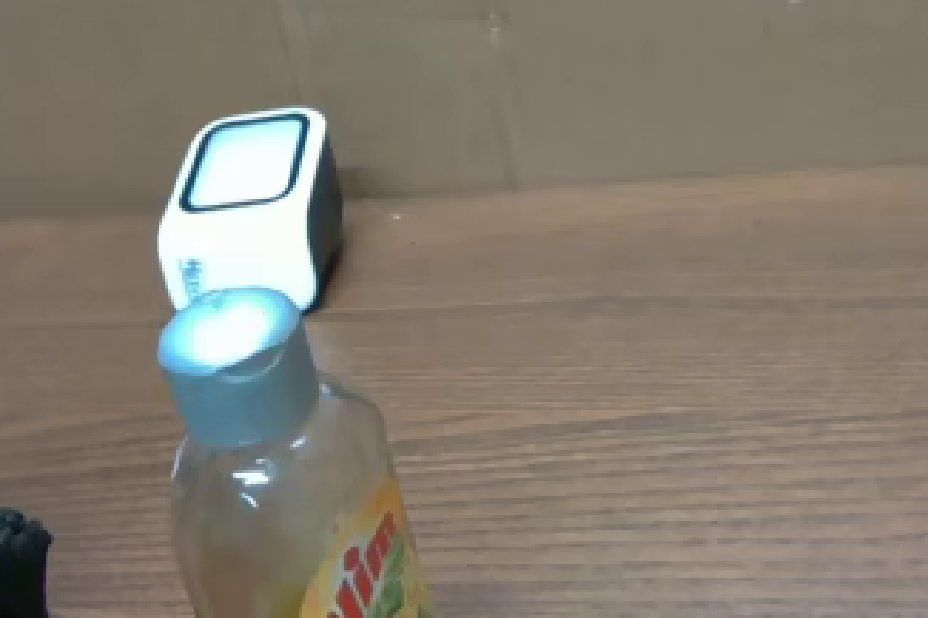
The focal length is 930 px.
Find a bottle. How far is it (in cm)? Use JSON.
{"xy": [291, 522], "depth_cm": 20.3}
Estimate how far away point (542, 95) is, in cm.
63.1
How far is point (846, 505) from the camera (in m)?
0.34
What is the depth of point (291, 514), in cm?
20.3
